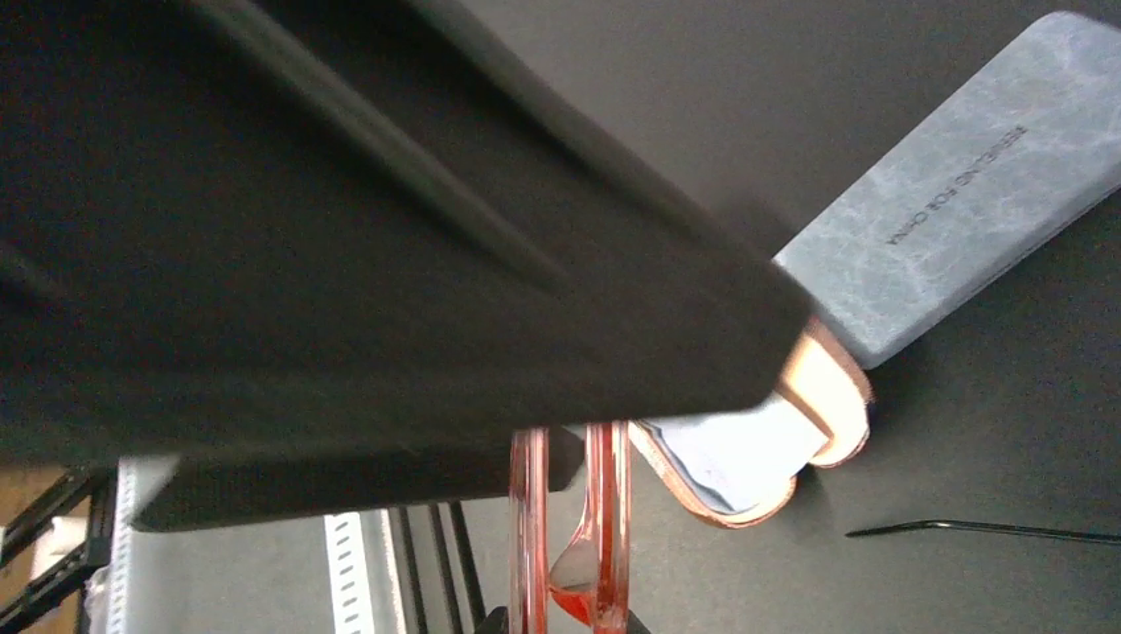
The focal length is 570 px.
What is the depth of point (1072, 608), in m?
0.209
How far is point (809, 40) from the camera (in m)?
0.331
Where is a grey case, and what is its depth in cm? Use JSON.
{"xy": [1006, 164], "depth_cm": 23.0}
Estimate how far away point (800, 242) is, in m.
0.268
